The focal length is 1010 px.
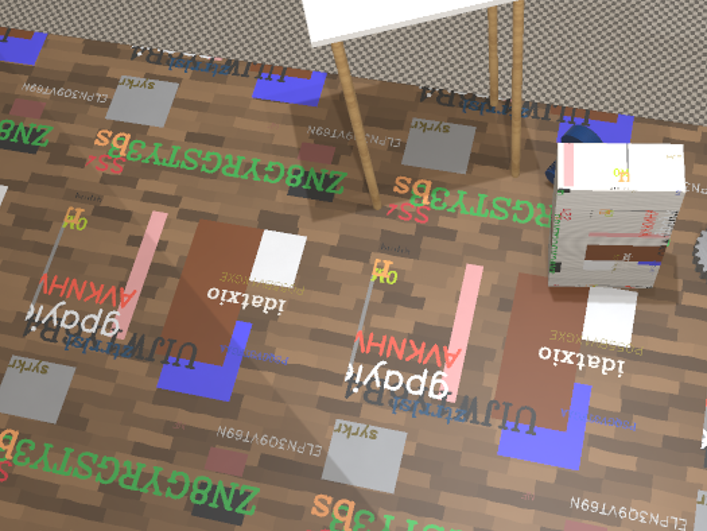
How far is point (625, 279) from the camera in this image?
32.27 inches

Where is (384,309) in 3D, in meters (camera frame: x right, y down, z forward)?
(0.026, 0.037, 0.859)

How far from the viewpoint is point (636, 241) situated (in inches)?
29.64

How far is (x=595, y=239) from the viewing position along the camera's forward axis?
29.71 inches

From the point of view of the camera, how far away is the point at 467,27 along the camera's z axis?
2.09 meters

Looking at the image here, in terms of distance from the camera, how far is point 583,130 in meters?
0.86

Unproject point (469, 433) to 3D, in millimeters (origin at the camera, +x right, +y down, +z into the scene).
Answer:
(93, 134, 806)

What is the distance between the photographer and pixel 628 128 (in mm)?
896

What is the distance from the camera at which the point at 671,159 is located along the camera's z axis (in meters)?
0.69

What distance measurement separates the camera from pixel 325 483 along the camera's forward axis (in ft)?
2.65

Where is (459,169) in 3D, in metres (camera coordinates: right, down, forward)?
(0.095, -0.086, 0.903)

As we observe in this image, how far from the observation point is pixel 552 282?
83.7cm
